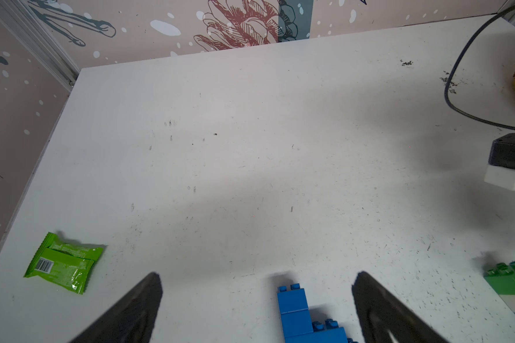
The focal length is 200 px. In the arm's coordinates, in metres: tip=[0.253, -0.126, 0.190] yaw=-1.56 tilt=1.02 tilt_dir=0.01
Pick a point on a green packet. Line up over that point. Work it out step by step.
Green packet: pixel (62, 263)
Where the gripper would land: (257, 291)
Error right in the picture ≈ -0.258 m
Error up in the picture ≈ 0.032 m
Picture right, in the arm's axes = (cos(yaw), sin(yaw)) = (cos(-1.56), sin(-1.56)) = (0.011, -1.000)
Picture up, in the arm's axes = (-sin(yaw), cos(yaw)) = (1.000, 0.011)
Move = error right × picture right + error up × picture up = -0.258 × (0.011, -1.000) + 0.032 × (1.000, 0.011) = (0.029, 0.258) m
Target = tip + move = (0.253, -0.126) + (0.029, 0.258) = (0.282, 0.132) m
Distance to move = √(0.029² + 0.258²) = 0.260 m
Lined up already (within 0.02 m)? 0.260 ≥ 0.02, so no
